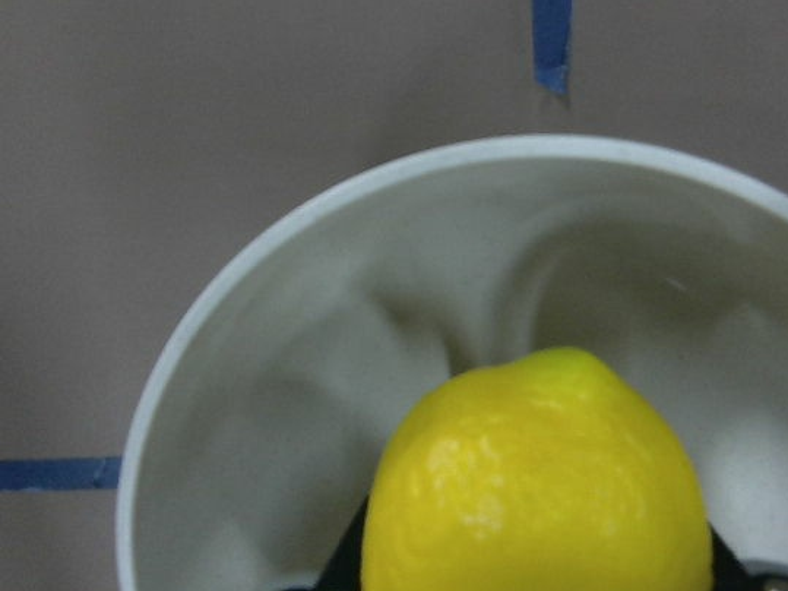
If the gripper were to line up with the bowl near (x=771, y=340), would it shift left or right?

right

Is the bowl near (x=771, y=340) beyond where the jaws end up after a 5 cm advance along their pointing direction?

no

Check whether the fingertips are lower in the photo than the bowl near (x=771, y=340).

yes

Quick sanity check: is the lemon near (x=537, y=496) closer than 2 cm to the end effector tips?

no

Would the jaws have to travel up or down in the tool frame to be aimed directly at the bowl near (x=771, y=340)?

up

